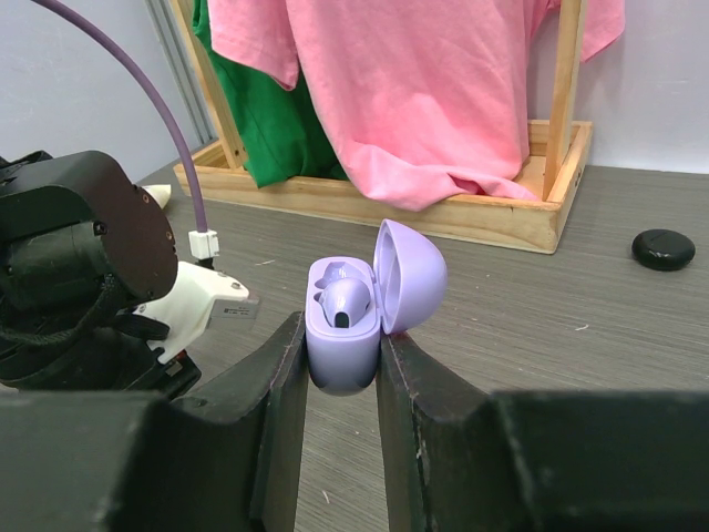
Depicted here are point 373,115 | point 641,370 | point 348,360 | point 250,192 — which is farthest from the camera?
point 250,192

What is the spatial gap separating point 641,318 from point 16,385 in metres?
0.440

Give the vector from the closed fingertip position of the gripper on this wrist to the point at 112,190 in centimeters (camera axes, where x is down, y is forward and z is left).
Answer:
(-5.2, 3.3, 9.7)

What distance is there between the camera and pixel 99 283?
7.11 inches

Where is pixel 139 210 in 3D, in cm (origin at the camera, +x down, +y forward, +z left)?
(-2.8, 19.5, 9.5)

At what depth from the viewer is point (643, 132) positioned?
1.792 ft

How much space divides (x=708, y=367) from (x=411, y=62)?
0.401 m

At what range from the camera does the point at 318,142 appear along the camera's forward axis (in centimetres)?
58.1

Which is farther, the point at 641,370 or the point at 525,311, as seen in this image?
the point at 525,311

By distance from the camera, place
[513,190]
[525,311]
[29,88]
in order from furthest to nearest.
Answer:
[29,88]
[513,190]
[525,311]

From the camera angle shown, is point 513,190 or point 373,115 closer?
point 513,190

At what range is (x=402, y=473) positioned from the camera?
0.072 meters

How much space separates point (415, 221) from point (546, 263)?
0.148 meters

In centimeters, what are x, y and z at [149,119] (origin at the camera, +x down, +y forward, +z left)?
(-30.6, 86.8, 40.1)

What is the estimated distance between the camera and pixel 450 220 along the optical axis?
48.1cm

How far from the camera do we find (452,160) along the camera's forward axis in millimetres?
517

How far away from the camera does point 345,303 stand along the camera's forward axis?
11.3 centimetres

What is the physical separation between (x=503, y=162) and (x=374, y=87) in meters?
0.187

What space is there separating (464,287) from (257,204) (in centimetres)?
34.2

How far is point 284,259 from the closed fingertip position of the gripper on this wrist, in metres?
0.380

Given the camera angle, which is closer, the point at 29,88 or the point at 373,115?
the point at 373,115

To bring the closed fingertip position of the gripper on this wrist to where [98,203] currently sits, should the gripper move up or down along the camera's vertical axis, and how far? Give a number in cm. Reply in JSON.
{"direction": "up", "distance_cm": 4.5}

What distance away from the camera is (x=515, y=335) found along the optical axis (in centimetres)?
37.2

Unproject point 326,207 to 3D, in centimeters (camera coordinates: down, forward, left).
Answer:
(-8.3, 57.0, 2.9)

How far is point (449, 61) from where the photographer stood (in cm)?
48.3

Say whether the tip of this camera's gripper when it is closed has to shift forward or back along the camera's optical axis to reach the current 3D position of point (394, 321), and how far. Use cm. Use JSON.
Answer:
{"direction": "back", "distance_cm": 4.2}

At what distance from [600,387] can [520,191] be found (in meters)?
0.221
